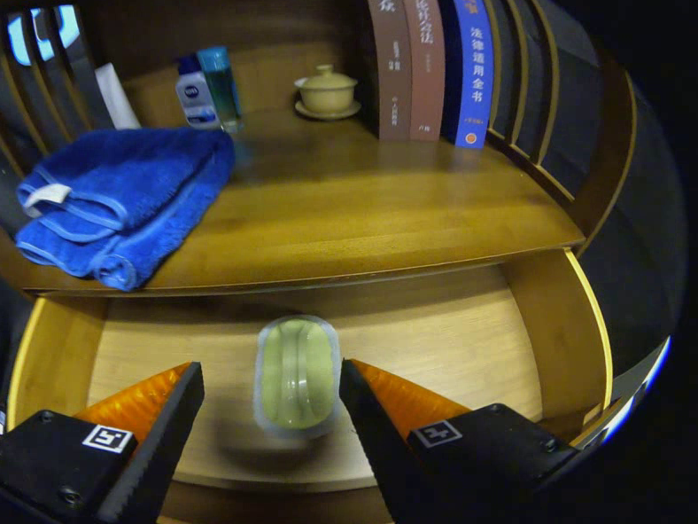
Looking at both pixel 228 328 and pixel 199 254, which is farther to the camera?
pixel 228 328

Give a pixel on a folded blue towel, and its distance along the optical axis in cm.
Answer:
(122, 199), 14.1 cm

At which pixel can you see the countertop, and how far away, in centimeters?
(370, 206), 22.0 centimeters

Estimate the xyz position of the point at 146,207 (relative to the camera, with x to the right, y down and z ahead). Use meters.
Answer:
(-0.132, -0.042, 0.155)

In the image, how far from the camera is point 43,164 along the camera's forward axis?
136 mm

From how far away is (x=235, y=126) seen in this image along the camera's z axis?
0.326 meters

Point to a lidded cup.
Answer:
(327, 92)

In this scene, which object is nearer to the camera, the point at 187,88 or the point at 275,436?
the point at 275,436

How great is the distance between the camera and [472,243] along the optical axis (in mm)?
197

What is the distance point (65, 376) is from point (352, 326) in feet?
1.018

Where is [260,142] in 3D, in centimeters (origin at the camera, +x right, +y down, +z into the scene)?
(-9.5, -16.1, 30.0)

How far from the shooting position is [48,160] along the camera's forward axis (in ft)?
0.461

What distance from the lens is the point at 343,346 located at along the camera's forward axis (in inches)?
10.65

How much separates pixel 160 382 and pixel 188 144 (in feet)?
0.671

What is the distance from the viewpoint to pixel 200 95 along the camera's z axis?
285 millimetres

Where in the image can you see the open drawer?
(450, 338)

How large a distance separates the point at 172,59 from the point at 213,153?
26.4cm

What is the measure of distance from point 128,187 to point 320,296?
217 mm

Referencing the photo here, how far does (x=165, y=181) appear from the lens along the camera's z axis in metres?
0.170

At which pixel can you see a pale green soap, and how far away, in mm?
(298, 375), 209 mm

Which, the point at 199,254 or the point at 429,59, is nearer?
the point at 199,254

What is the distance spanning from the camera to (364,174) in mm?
251
